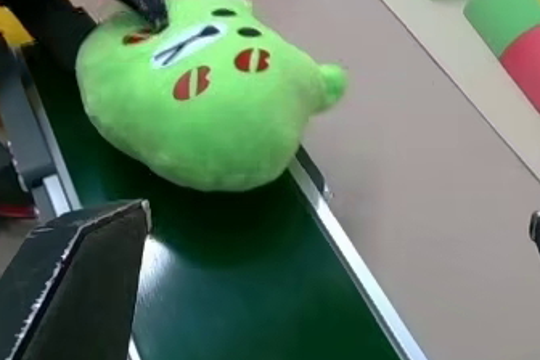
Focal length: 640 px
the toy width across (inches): 3.9
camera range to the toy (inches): 9.2
